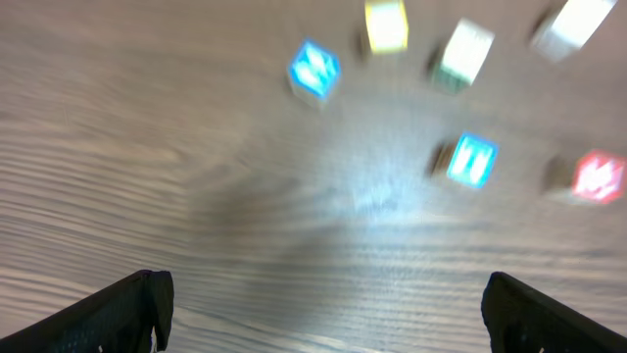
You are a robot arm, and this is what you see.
### For the log: distance between the surface at (x=595, y=324) and the surface at (x=19, y=216) (metres)? Return JSON.
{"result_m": 0.362}

### What's the distance from my viewpoint to the surface at (x=160, y=153) (metres)? Return JSON.
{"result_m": 0.269}

### what is distance of the surface at (x=19, y=216) to the camera
Measure in metres. Return JSON.
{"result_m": 0.262}

### How far from the surface at (x=227, y=15) is the surface at (x=527, y=155) (metres)? Return JSON.
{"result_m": 0.291}

### From where the camera is, is the surface at (x=527, y=155) the more distant one compared to the surface at (x=595, y=324)? Return JSON.
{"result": true}

### please estimate depth for the surface at (x=227, y=15)
Measure in metres. Return JSON.
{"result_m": 0.282}

### What is the Euclidean distance between the surface at (x=551, y=67) and the surface at (x=482, y=263) (metres)? Return JSON.
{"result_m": 0.185}

